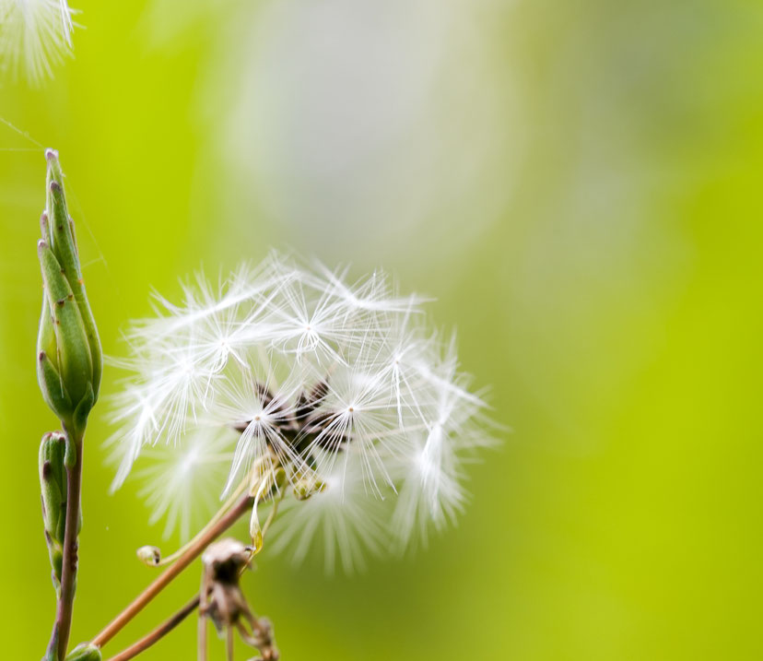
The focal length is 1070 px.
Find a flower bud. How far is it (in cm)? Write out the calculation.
Location: (64, 312)
Endpoints: (51, 149), (76, 426)
Apparent size = √((76 - 51)² + (426 - 149)²) = 278 px
Actual size ≈ 1.1 cm
Distance from the camera = focal length × actual size / apparent size = 1070 × 1.1 / 278 = 4.2 cm
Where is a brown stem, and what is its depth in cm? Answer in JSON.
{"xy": [173, 570], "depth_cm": 4.6}
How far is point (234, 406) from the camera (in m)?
0.059
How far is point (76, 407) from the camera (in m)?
0.045
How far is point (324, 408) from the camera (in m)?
0.056
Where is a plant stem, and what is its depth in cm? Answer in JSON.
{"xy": [68, 559], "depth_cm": 4.5}
